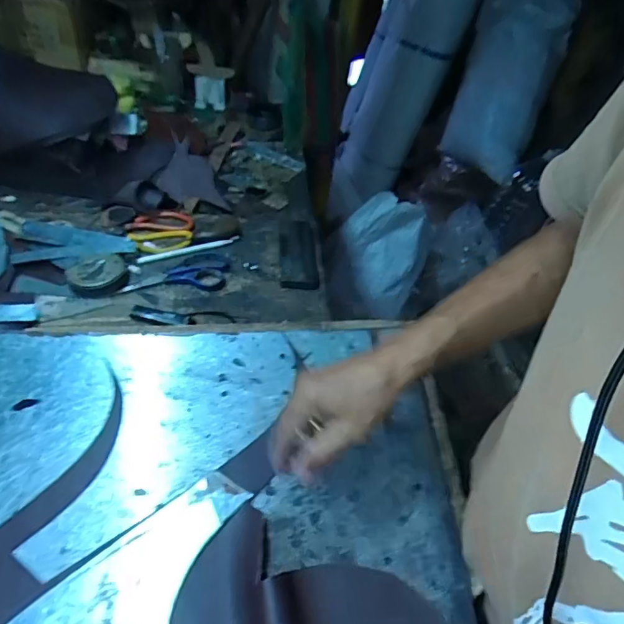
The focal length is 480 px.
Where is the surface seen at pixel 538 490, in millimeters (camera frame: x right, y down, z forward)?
(144, 114, 305)

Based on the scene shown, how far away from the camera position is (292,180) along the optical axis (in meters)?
0.91

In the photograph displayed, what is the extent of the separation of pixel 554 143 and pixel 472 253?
45.7cm

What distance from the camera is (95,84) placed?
33.03 inches

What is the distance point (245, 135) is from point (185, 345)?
1.904 feet

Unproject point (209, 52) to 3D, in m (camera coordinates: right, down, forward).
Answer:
(-0.219, -0.551, 1.019)

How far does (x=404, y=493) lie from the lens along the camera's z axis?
481 mm

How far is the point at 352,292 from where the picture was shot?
4.399 ft

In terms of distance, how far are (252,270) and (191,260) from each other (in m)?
0.09

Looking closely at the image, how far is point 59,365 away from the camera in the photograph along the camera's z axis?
1.825 feet

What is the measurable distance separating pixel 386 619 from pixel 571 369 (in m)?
0.28

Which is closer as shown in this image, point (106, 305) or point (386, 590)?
point (386, 590)

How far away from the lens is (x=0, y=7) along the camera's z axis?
0.94m

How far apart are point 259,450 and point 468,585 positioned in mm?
232

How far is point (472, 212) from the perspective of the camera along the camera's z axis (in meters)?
1.73

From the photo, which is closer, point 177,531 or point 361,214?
point 177,531

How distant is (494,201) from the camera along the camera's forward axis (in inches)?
67.02

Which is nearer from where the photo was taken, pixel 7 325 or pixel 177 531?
pixel 177 531

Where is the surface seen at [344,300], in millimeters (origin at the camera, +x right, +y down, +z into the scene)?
(90, -32, 1343)

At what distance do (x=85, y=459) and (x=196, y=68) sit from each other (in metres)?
0.85

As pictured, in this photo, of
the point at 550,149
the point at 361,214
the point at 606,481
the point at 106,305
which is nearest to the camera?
the point at 606,481

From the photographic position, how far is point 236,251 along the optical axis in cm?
74.0

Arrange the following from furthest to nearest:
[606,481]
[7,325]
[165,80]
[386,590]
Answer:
1. [165,80]
2. [7,325]
3. [386,590]
4. [606,481]
